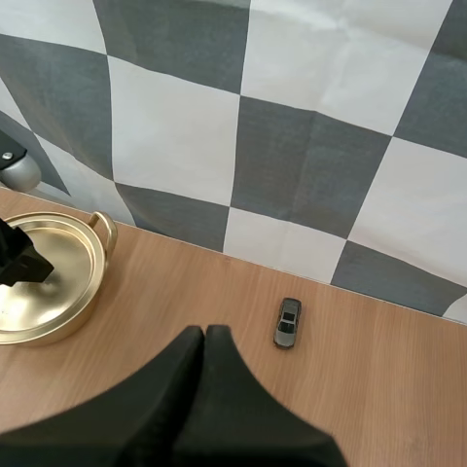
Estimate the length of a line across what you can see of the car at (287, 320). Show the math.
Real span ≈ 6.2 cm
Edge pixels: (282, 348), (292, 299)
Span in the image = √((292 − 282)² + (348 − 299)²) = 50 px
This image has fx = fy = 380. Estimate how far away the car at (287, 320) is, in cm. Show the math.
Distance = focal length × real span / span in the image = 380 × 6.2 / 50 = 47.1 cm
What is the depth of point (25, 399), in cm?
41.3
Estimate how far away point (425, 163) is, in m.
0.360
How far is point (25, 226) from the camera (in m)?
0.461
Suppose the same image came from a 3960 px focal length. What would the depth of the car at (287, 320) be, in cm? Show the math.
Distance = focal length × real span / span in the image = 3960 × 6.2 / 50 = 491.0 cm
